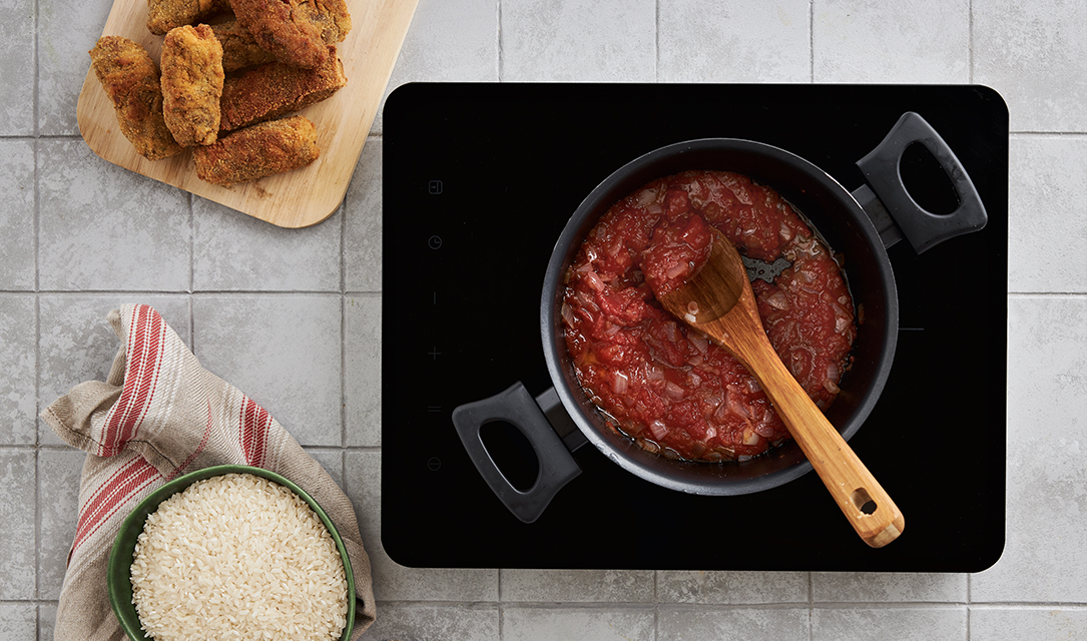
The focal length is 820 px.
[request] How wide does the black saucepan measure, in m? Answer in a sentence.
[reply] The black saucepan is roughly 0.195 metres across.
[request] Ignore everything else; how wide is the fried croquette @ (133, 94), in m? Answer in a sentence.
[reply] The real width of the fried croquette @ (133, 94) is roughly 0.031 metres.
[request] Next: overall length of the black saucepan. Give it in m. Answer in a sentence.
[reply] The overall length of the black saucepan works out to 0.315 metres.
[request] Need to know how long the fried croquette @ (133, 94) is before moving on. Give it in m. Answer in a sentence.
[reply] The physical length of the fried croquette @ (133, 94) comes to roughly 0.082 metres.
